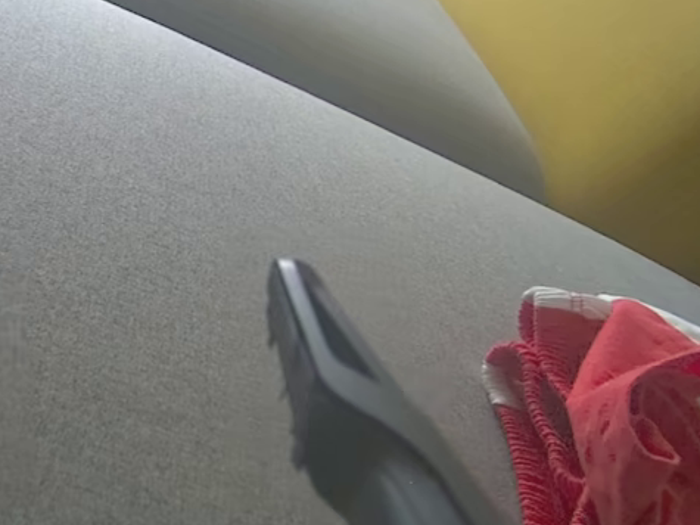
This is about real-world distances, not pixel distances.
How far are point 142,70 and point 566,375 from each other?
23.5 cm

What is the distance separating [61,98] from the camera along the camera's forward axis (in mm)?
300

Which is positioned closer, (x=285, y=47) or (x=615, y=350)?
(x=615, y=350)

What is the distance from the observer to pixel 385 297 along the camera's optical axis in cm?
34.2

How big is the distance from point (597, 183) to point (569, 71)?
15.3cm

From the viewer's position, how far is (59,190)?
25.9cm

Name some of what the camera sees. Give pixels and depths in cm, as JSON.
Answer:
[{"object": "yellow backrest", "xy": [652, 0], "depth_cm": 84.2}]

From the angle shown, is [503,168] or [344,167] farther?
[503,168]

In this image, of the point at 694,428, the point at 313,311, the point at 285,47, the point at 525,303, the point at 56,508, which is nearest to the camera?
the point at 313,311

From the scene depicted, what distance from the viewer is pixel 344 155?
0.425 metres

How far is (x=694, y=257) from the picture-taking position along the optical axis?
82.0 cm

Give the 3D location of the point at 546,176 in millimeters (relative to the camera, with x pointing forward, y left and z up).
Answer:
(855, -198, 94)

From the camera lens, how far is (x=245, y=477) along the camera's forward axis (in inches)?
9.15

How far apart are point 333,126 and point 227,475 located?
0.265 metres

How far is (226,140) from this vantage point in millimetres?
359

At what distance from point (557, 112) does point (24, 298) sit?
757mm

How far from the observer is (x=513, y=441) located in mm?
317

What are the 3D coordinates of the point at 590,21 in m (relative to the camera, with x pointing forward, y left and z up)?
(0.898, -0.263, 0.273)
